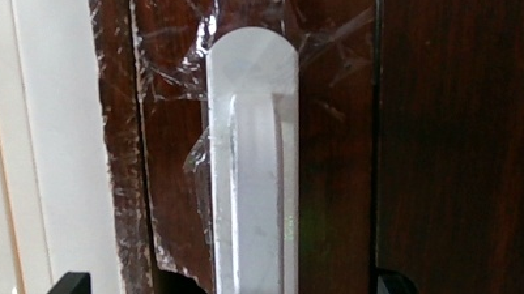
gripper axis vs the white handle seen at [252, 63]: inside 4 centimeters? no
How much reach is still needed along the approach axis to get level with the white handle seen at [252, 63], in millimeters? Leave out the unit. 13
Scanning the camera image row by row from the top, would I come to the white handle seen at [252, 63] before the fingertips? yes
